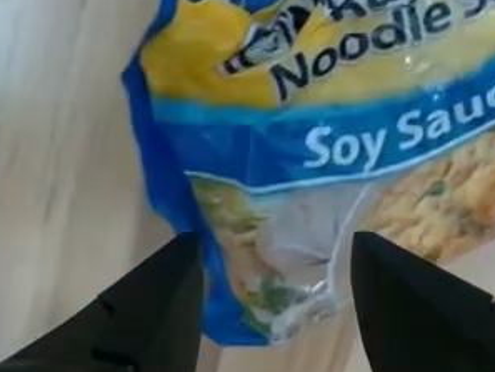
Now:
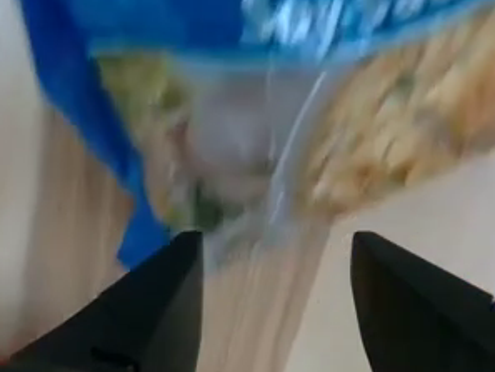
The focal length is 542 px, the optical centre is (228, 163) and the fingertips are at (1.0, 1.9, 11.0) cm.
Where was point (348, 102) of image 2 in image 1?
[389, 204]
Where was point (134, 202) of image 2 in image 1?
[216, 282]
